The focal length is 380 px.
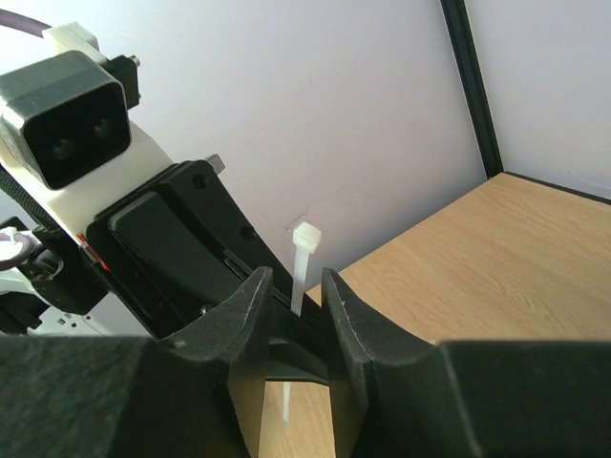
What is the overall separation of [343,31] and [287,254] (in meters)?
0.472

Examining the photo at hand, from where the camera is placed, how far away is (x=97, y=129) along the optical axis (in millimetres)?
156

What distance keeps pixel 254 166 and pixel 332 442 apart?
51.1 cm

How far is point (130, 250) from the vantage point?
0.156 meters

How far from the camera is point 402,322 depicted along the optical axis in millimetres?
632

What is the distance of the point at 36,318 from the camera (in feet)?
1.460

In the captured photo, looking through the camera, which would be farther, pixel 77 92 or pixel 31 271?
pixel 31 271

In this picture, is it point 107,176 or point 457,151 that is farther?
point 457,151

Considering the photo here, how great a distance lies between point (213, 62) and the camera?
2.195ft

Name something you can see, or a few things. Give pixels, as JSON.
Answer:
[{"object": "zip tie", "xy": [304, 259]}]

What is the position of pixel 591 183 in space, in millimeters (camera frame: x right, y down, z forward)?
(521, -88, 680)

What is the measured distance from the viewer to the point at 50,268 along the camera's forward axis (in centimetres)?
27.2

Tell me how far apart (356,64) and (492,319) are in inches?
20.69

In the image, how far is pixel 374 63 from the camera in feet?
2.439

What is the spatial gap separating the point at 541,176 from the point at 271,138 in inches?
22.59

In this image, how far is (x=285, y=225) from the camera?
831 millimetres

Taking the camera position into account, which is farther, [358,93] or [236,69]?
[358,93]

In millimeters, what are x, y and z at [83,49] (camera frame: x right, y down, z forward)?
(-93, -75, 153)
